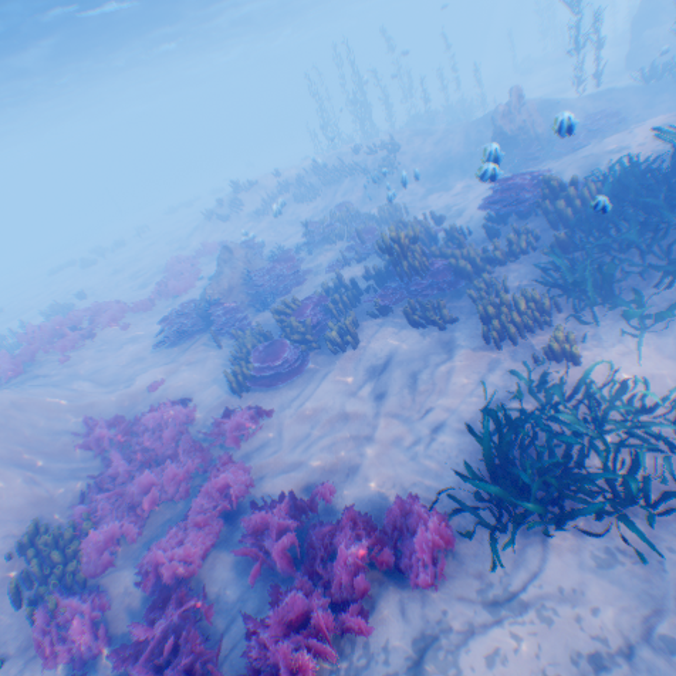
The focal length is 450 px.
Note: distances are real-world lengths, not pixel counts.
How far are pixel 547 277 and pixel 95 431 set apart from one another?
11.1 m

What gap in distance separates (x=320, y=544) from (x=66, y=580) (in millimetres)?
5076

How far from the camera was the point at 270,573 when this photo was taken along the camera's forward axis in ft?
22.0

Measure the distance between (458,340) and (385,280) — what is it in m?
4.06

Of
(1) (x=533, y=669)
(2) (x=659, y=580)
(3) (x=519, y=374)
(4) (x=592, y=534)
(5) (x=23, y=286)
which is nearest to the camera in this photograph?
(1) (x=533, y=669)

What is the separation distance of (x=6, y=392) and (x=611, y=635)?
1300cm

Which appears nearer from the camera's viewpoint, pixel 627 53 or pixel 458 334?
pixel 458 334

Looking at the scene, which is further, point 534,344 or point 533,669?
point 534,344

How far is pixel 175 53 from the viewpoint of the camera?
41.7 metres

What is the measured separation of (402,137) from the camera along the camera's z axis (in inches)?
947

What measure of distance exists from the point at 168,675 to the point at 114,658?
1236 millimetres

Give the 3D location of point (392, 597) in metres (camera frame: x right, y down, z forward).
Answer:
(0.67, 3.16, 5.59)

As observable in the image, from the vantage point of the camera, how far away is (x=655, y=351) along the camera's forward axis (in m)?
7.66

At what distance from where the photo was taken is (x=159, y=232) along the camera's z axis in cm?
3923

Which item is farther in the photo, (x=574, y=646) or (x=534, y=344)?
(x=534, y=344)

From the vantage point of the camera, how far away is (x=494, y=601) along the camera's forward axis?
5137 millimetres

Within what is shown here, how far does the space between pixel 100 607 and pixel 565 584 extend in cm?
682

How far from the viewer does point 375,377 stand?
10043 mm

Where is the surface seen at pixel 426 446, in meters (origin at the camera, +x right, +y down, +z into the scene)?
(1.54, 1.88, 7.93)

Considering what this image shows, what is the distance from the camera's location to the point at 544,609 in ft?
16.1

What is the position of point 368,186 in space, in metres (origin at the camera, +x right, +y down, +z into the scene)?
(1.57, -7.80, 23.29)

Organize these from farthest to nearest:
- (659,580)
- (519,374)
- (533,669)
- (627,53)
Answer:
(627,53) > (519,374) > (659,580) > (533,669)

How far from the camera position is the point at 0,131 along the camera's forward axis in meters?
44.3
